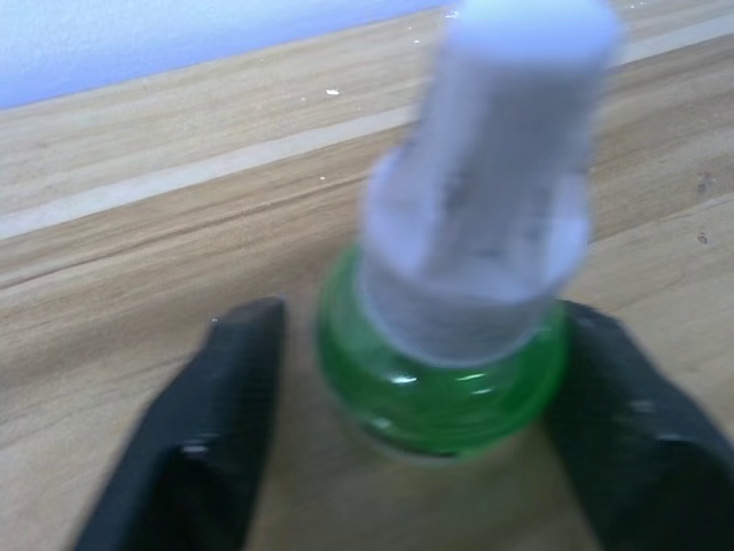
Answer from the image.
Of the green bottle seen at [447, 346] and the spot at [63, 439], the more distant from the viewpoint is the spot at [63, 439].
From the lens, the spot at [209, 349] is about 71 millimeters away.
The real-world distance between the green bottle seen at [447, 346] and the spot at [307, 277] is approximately 57 millimeters.
